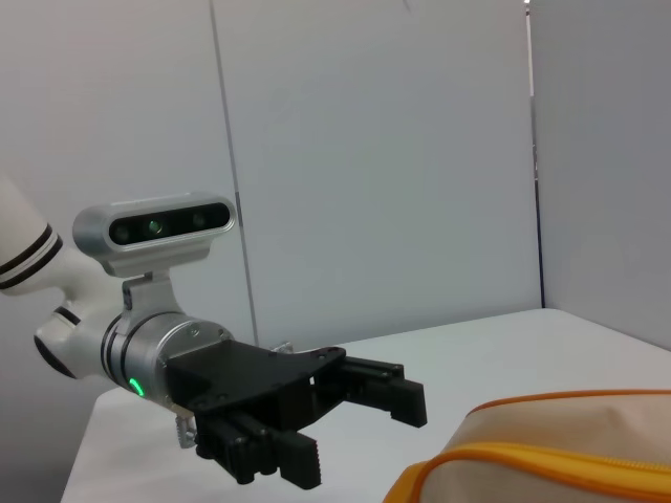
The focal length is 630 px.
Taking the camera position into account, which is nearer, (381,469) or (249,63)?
(381,469)

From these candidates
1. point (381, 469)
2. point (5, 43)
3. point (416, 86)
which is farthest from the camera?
point (416, 86)

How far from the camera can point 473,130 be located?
842 millimetres

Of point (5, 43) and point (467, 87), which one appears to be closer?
point (5, 43)

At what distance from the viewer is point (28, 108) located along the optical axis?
28.08 inches

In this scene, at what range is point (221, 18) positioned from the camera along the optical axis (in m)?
0.744

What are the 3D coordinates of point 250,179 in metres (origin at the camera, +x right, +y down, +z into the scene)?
(-0.114, -0.091, 0.784)

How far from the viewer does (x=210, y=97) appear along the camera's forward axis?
0.756 m

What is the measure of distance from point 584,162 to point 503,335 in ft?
0.766

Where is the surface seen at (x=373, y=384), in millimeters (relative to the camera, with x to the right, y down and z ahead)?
(15, 64, 311)

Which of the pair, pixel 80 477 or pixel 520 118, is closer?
pixel 80 477

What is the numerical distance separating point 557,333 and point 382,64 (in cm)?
40.1

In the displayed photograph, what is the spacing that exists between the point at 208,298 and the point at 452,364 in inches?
12.28

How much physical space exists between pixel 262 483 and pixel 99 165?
0.423 metres

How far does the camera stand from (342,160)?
2.653 ft

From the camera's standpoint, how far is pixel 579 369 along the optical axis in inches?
26.80

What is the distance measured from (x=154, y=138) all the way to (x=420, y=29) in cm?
35.5

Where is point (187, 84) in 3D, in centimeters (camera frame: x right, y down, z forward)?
(-18.2, -19.8, 74.7)

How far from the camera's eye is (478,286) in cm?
88.6

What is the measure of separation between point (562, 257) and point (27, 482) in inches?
28.74

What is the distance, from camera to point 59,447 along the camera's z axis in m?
0.775

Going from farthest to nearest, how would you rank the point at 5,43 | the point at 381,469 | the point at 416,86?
the point at 416,86, the point at 5,43, the point at 381,469

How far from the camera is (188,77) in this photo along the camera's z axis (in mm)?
746
